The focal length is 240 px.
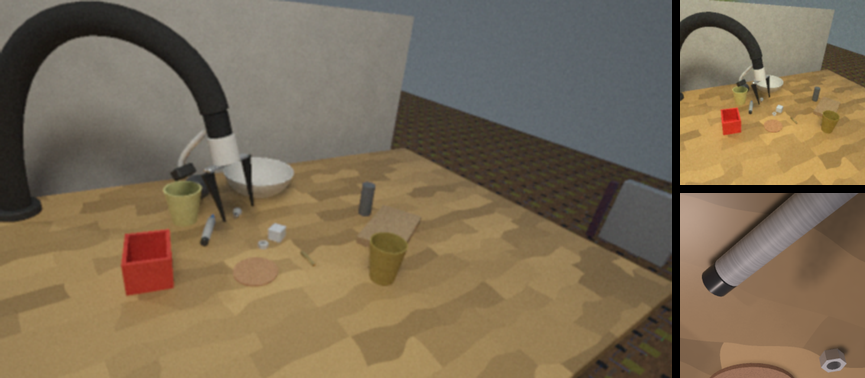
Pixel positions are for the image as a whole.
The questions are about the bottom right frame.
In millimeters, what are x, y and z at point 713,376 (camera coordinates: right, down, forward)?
(-53, 82, 221)

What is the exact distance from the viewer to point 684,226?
13.3cm

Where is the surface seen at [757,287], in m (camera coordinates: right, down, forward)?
(-0.010, 0.001, 0.161)

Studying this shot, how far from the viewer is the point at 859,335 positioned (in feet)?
0.645

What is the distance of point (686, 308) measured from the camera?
171 millimetres

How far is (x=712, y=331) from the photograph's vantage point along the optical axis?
18.7cm

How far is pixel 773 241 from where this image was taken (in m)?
0.119

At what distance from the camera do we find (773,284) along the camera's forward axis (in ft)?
0.523

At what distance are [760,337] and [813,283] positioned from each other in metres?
0.066

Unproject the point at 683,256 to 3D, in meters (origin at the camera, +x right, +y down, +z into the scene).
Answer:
(-0.052, -0.017, 0.145)

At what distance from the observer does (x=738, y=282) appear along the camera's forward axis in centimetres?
13.6

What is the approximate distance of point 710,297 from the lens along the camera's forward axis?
0.542 feet

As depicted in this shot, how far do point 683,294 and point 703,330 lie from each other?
0.122 ft

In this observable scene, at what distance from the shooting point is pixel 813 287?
16.2 cm

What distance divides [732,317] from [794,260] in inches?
2.56
